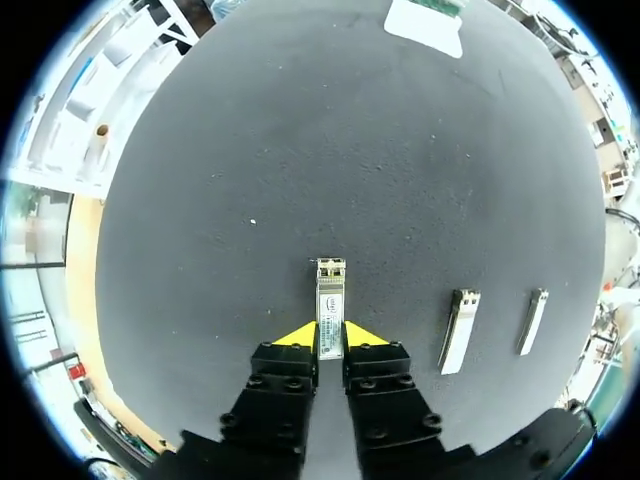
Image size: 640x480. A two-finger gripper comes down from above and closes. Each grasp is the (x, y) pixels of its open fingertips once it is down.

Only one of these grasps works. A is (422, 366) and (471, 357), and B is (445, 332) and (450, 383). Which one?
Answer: A

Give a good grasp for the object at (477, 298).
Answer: [[432, 334], [477, 331]]

